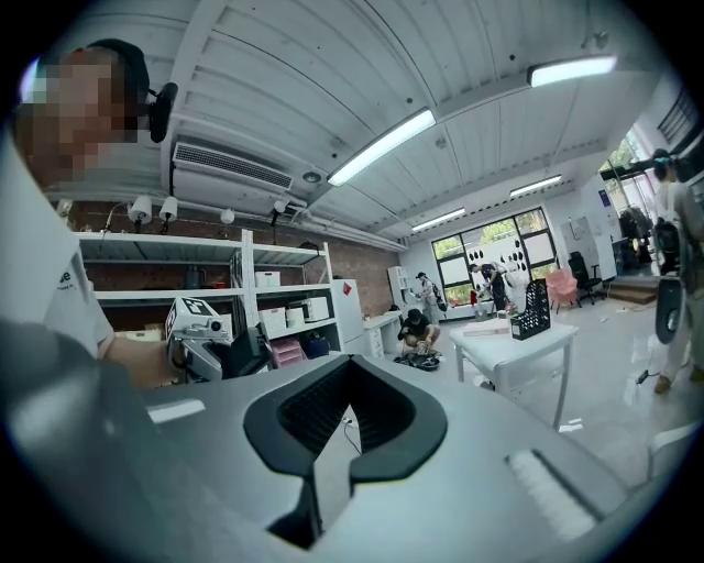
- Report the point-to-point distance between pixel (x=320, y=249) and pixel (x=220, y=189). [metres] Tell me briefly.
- Measured point to point, pixel (x=320, y=249) and pixel (x=220, y=189) are 1.85 m apart.
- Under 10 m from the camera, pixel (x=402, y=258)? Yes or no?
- Yes.
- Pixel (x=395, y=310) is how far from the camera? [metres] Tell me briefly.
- Along the camera's viewing axis, pixel (x=395, y=310) is 3.90 m out.
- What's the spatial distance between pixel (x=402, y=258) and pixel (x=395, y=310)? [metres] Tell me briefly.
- The distance from pixel (x=402, y=258) to pixel (x=395, y=310) is 2.10 m.
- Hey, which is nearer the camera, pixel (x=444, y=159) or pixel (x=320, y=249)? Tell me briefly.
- The nearer to the camera, of pixel (x=444, y=159) and pixel (x=320, y=249), is pixel (x=444, y=159).
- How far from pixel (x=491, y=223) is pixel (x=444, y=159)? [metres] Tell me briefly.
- Straight-line distance, pixel (x=444, y=159) to pixel (x=491, y=223): 3.07 m.
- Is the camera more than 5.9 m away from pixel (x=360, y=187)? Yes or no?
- No.
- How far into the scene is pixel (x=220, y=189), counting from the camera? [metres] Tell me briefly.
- Pixel (x=220, y=189) has a depth from the camera of 1.44 m.
